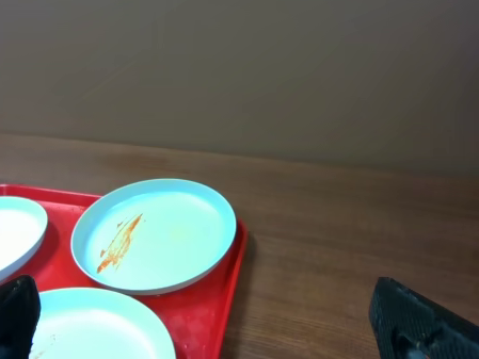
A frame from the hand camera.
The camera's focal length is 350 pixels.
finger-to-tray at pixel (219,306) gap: 24.3 cm
